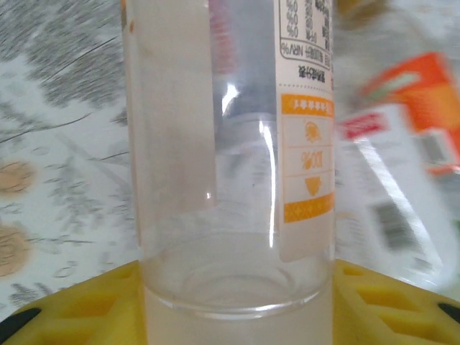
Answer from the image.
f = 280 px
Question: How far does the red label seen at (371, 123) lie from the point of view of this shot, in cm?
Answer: 15

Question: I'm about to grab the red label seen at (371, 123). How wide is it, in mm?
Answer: 11

